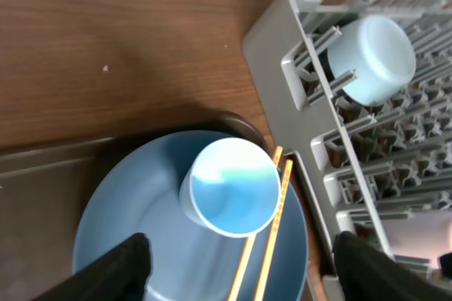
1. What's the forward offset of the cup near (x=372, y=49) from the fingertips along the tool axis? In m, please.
Something like 0.260 m.
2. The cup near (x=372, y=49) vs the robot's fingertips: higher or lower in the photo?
The cup near (x=372, y=49) is higher in the photo.
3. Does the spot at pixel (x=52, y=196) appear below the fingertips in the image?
No.
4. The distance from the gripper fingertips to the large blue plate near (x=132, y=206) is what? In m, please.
Something like 0.179 m.
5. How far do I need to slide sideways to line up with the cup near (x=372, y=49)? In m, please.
0.154 m right, approximately.
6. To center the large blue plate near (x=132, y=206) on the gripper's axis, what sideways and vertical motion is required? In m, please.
Shift 0.097 m left and 0.081 m down.
